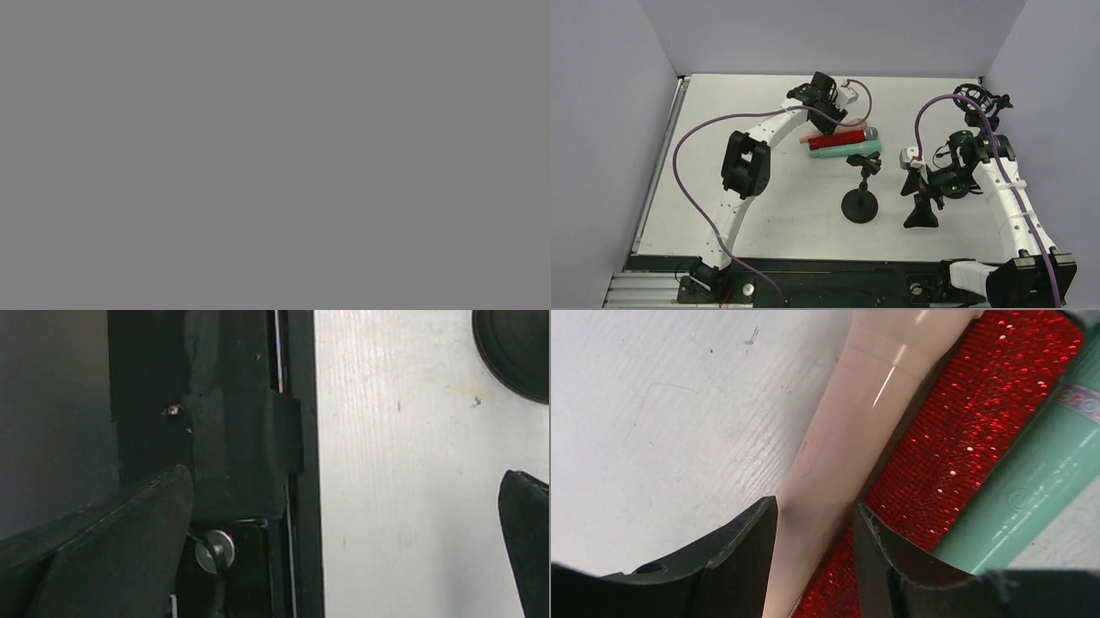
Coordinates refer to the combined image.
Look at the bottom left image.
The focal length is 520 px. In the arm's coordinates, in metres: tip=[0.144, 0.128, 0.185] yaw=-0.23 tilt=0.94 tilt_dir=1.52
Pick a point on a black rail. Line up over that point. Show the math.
Black rail: pixel (238, 368)
Going straight down, the gripper lands at: (420, 460)
Offset right in the image ≈ -0.129 m
Offset up in the image ≈ 0.064 m
Image right, in the arm's axes = (cos(yaw), sin(yaw)) = (cos(-0.23), sin(-0.23)) = (0.974, -0.228)
Image up, in the arm's axes = (-sin(yaw), cos(yaw)) = (0.228, 0.974)
Move = offset right × image right + offset up × image up = -0.129 × (0.974, -0.228) + 0.064 × (0.228, 0.974) = (-0.111, 0.092) m
Goal = tip + move = (0.144, 0.128) + (-0.111, 0.092) = (0.033, 0.220) m
Length of the move = √((-0.111)² + 0.092²) = 0.144 m
Lined up before moving (within 0.02 m)? 0.144 ≥ 0.02, so no
